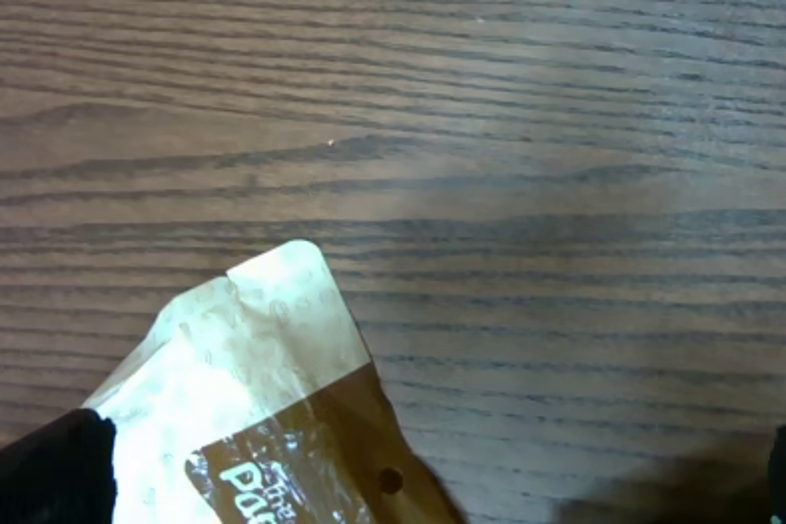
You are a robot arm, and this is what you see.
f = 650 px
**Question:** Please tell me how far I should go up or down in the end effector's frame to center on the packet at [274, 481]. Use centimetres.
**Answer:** down 7.6 cm

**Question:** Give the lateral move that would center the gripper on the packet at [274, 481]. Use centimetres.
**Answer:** left 5.4 cm

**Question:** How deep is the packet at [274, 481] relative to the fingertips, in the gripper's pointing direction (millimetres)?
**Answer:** 63 mm

